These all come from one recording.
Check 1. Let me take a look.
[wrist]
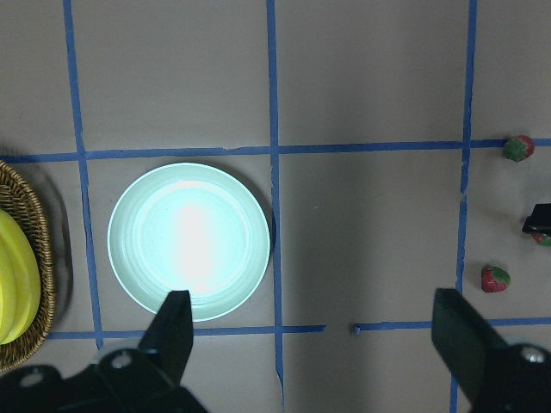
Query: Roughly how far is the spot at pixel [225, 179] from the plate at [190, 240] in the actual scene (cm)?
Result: 9.1 centimeters
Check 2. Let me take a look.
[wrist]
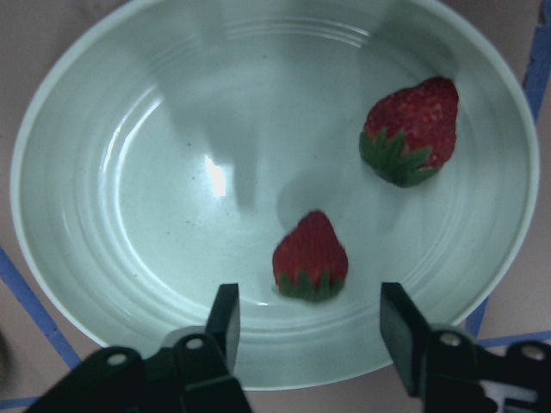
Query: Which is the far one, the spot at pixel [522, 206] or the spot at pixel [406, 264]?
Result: the spot at pixel [406, 264]
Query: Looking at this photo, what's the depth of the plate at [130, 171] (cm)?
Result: 15.9 centimeters
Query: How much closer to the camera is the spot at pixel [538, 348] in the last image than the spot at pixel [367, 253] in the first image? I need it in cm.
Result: 41.9 centimeters
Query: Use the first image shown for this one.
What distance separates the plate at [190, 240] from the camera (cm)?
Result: 50.4 centimeters
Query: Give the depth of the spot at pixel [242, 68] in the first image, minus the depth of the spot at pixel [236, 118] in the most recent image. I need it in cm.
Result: 32.9 centimeters
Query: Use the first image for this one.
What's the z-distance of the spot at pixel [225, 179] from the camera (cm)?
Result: 48.5 centimeters
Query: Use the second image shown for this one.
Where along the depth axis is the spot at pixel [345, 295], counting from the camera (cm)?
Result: 20.9 centimeters
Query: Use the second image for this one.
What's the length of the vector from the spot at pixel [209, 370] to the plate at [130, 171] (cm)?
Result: 9.7 centimeters
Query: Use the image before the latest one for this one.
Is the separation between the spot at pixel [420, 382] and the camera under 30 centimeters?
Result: nope
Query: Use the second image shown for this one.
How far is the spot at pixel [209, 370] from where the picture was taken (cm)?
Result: 8.8 centimeters
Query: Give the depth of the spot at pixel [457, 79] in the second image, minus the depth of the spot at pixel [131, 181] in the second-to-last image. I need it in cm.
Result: -35.8 centimeters
